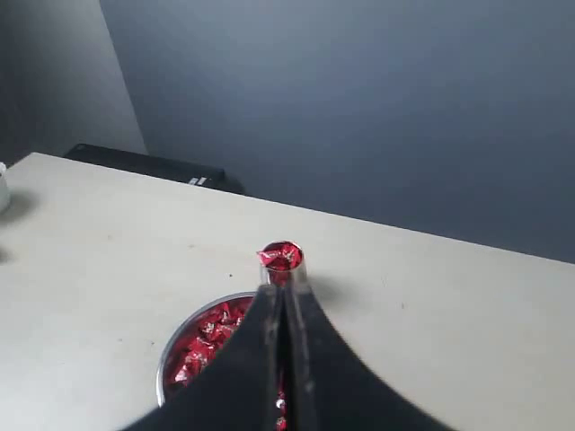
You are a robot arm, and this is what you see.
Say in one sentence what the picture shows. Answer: The picture shows a dark gripper over a light table with a round container and a smaller cup-like container, both holding shiny red items.
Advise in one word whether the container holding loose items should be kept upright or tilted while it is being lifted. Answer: Upright
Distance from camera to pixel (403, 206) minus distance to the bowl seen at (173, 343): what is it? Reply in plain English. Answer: Around 563 millimeters deeper.
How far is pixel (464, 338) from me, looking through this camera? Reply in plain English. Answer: Pixel (464, 338) sits about 634 millimeters away.
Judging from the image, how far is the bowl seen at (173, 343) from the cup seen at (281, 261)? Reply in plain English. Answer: 186 millimeters or so.
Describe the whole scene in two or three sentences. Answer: A pale tabletop holds a round container of shiny red wrapped-looking items, with a small cup-like container filled with similar red items just behind it. Dark gripper fingers reach in from the bottom of the view, partly covering the round container. A plain dark grey-blue surface rises behind the table, and a white object is partly visible at the left edge.
